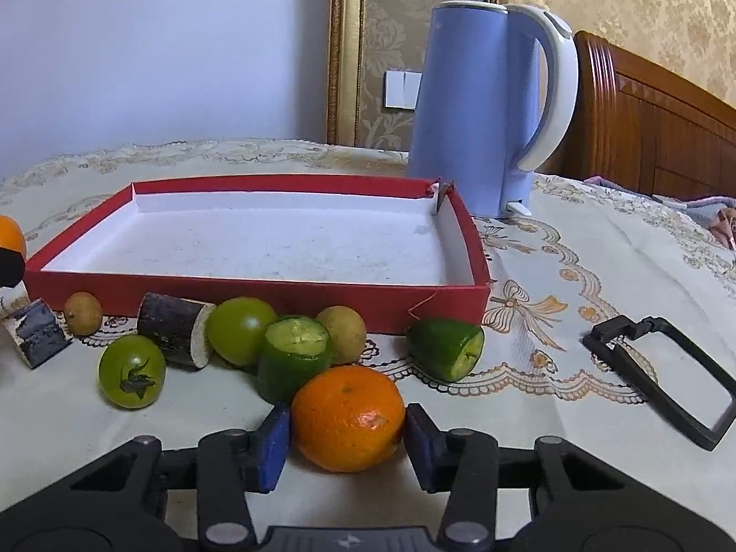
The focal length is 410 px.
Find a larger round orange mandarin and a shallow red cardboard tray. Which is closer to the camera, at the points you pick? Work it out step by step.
Larger round orange mandarin: at (347, 416), depth ~ 14.3 cm
Shallow red cardboard tray: at (304, 243), depth ~ 32.2 cm
Comparison: 14.3 < 32.2
Closer: larger round orange mandarin
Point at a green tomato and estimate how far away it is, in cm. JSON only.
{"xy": [132, 369], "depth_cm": 16.2}
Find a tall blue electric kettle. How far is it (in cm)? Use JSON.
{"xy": [478, 135], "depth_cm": 36.3}
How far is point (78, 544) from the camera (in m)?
0.046
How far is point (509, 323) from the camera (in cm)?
24.6
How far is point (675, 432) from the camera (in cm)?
16.5
